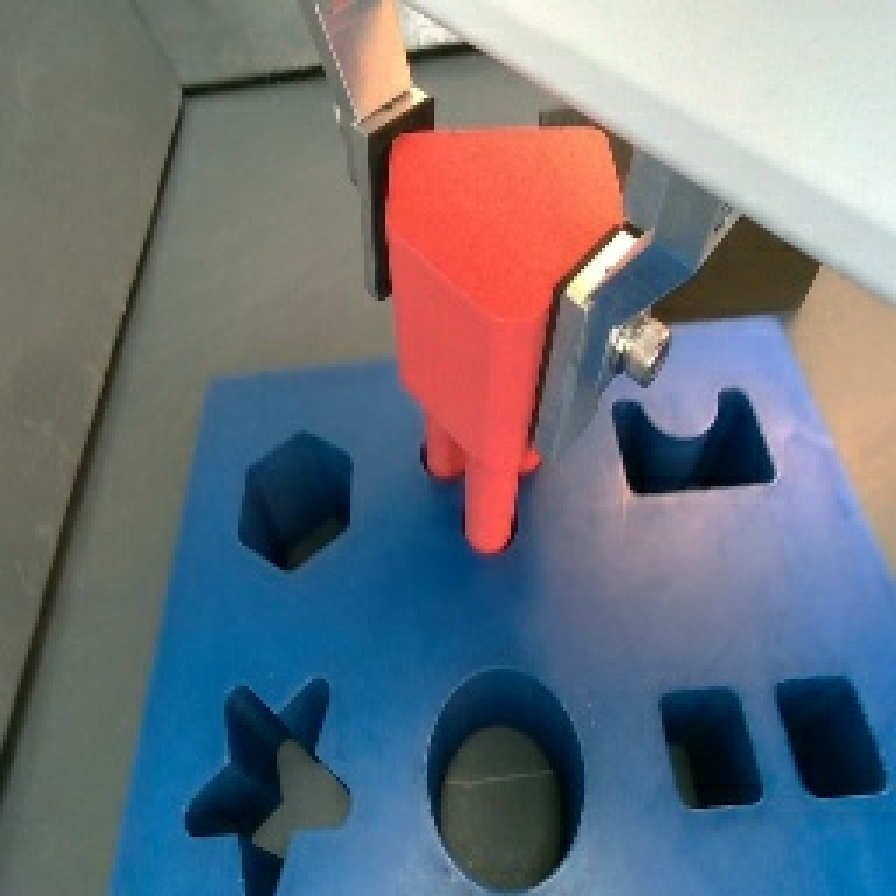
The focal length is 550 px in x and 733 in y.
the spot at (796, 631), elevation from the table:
4.9 cm
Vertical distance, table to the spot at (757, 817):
4.9 cm
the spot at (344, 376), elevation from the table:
4.8 cm
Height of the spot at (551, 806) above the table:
0.0 cm
